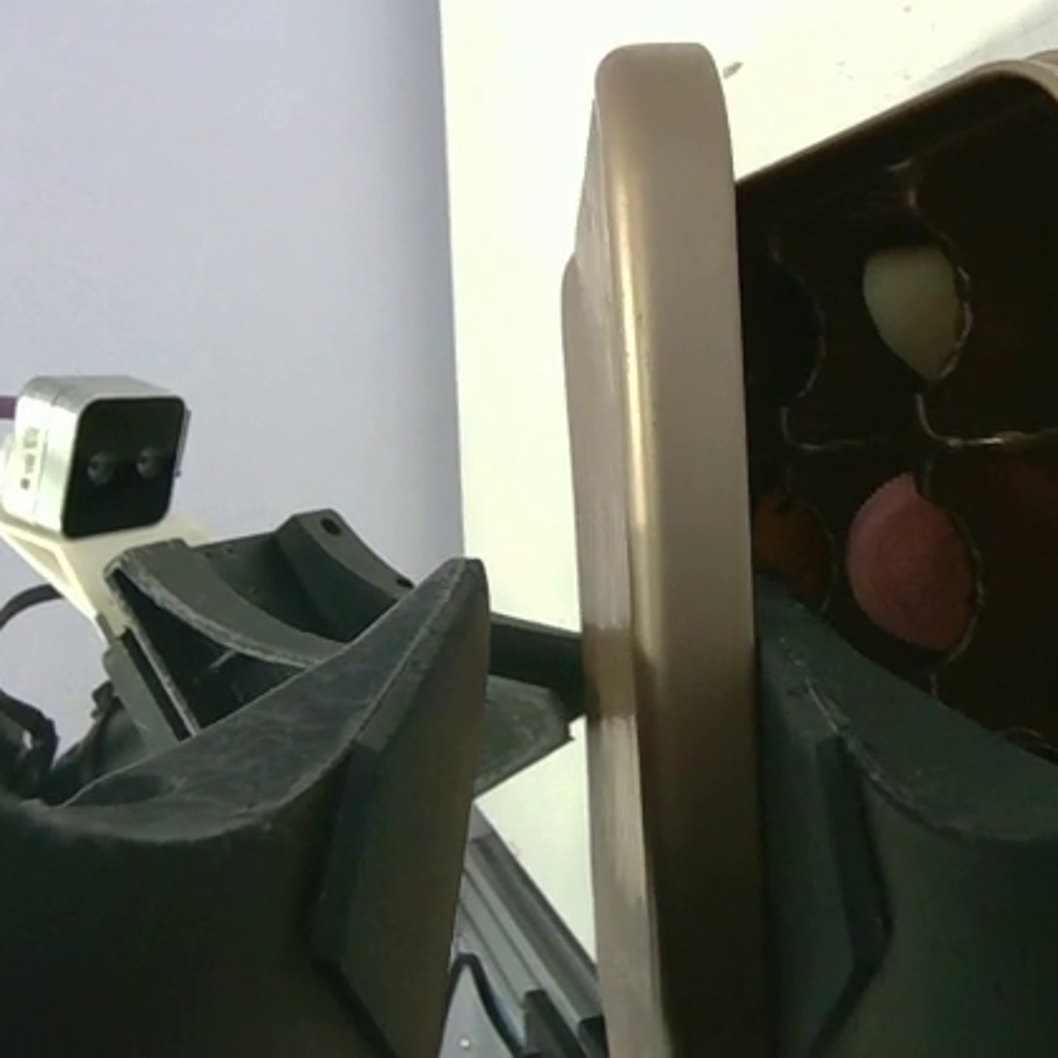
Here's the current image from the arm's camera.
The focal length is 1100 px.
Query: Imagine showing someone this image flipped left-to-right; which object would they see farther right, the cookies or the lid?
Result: The lid.
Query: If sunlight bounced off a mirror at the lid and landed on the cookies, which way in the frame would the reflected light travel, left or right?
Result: Right.
